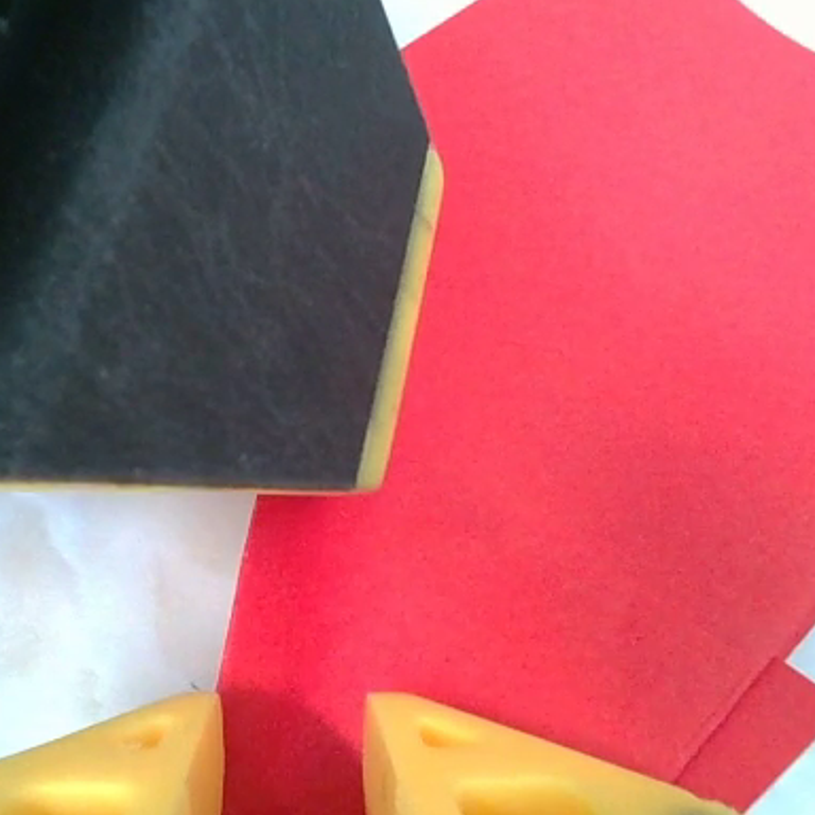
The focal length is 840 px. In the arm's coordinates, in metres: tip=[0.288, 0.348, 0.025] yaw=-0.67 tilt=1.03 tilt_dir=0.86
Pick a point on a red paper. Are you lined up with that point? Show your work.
Red paper: pixel (695, 344)
Going straight down, the gripper lands at: (287, 760)
Offset right in the image ~ 0.057 m
Offset up in the image ~ 0.052 m
Image right, in the arm's axes = (cos(yaw), sin(yaw)) = (cos(-0.67), sin(-0.67)) = (0.784, -0.621)
Image up, in the arm's axes = (-sin(yaw), cos(yaw)) = (0.621, 0.784)
Move = offset right * image right + offset up * image up = 0.057 * (0.784, -0.621) + 0.052 * (0.621, 0.784) = (0.077, 0.005) m
Goal = tip + move = (0.288, 0.348) + (0.077, 0.005) = (0.365, 0.353) m
Distance to move = sqrt(0.077**2 + 0.005**2) = 0.077 m
Lined up (within 0.02 m)? 0.077 >= 0.02, so no
